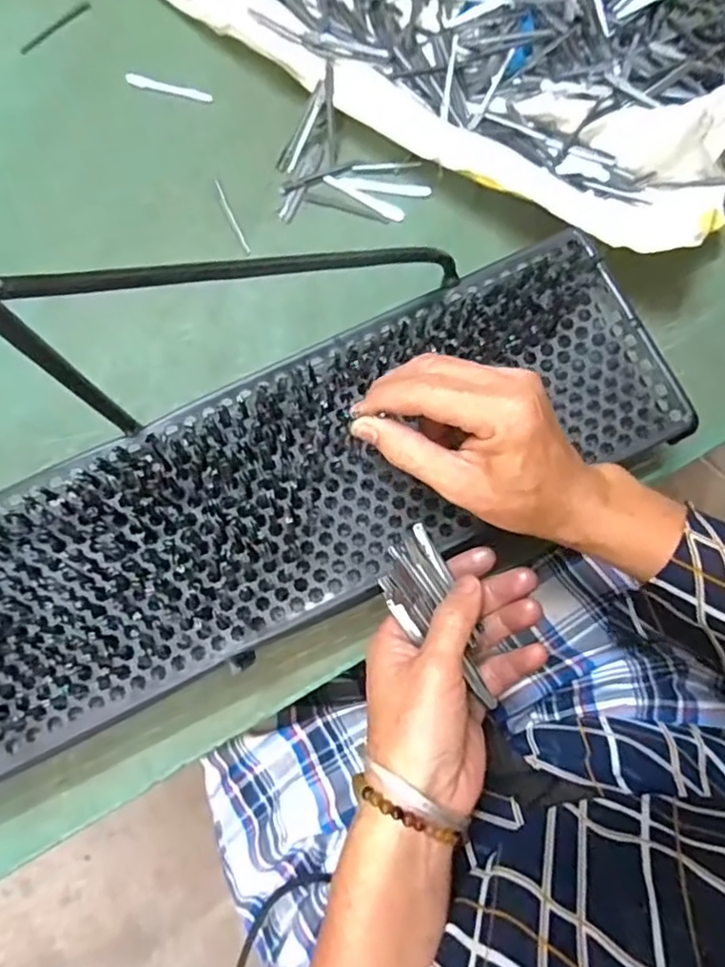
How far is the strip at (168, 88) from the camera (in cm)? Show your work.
Edges: (125, 78), (213, 101)
Actual span ≈ 7.0 cm
Span in the image = √((213 − 125)² + (101 − 78)²) = 91 px
Focal length ≈ 610 px
Depth = focal length × actual span ÷ span in the image = 610 × 7.0 ÷ 91 = 46.9 cm
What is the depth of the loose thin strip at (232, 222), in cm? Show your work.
Edges: (214, 180), (248, 255)
Actual span ≈ 6.1 cm
Span in the image = √((248 − 214)² + (255 − 180)²) = 82 px
Depth = focal length × actual span ÷ span in the image = 610 × 6.1 ÷ 82 = 45.4 cm
